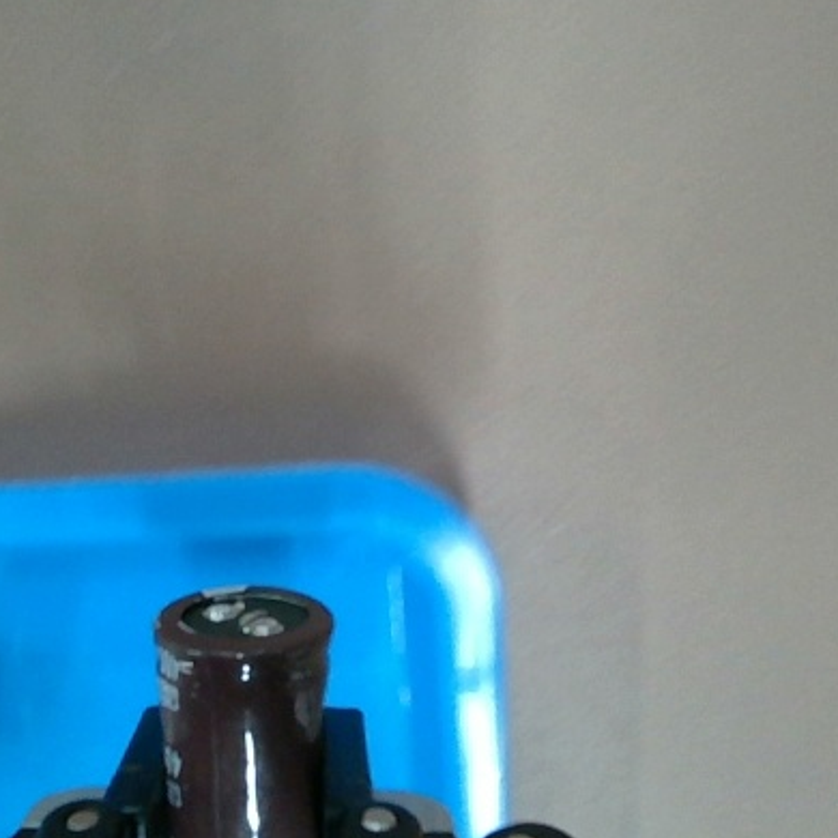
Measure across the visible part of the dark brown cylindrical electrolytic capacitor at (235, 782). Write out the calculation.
True size: about 2.4 cm
Endpoints: (168, 782), (319, 782)
Size in the image = 319 - 168 = 151 px
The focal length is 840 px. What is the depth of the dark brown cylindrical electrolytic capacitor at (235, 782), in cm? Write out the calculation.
Depth = focal length * true size / size in the image = 840 * 2.4 / 151 = 13.4 cm
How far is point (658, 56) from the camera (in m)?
0.189
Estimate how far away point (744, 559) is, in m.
0.217
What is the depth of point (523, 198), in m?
0.199
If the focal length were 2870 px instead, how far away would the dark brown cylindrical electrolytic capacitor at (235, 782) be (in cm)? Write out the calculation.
Depth = focal length * true size / size in the image = 2870 * 2.4 / 151 = 45.6 cm
